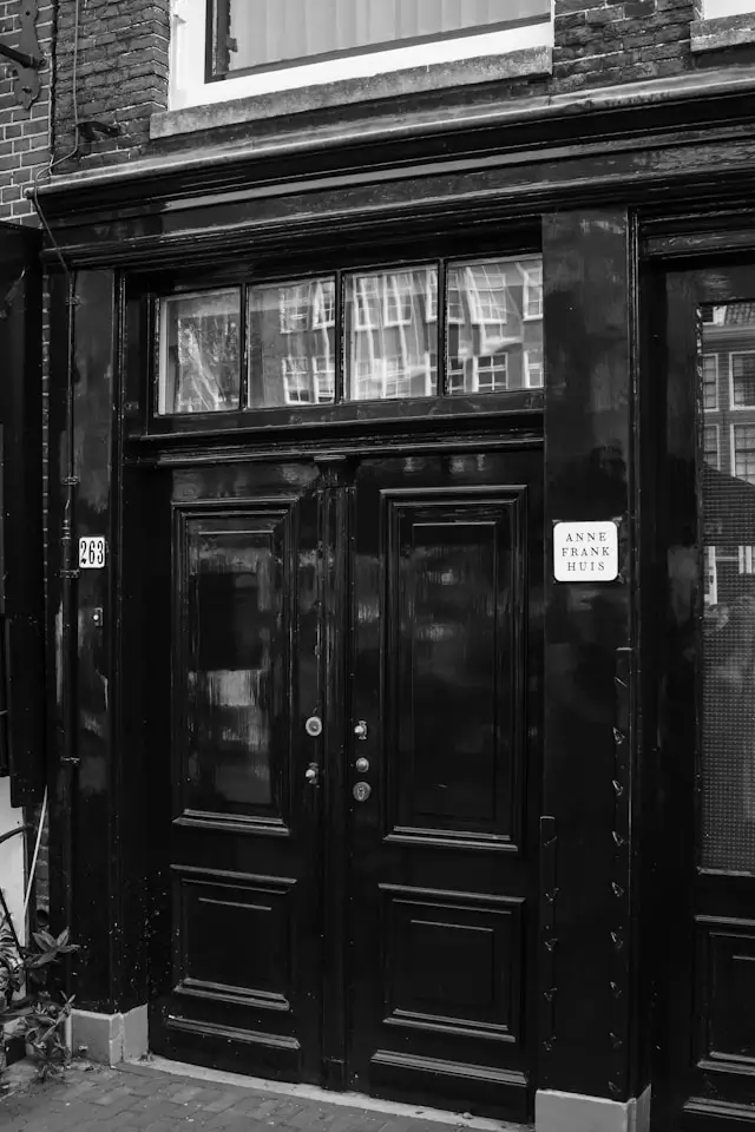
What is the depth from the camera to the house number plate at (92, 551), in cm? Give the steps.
Edge pixels: (92, 536), (92, 570)
Actual size parallel to the image plane ≈ 15.5 cm
Size in the image = 570 − 536 = 34 px
Focal length ≈ 1200 px
Depth = focal length × actual size / size in the image = 1200 × 15.5 / 34 = 547.1 cm
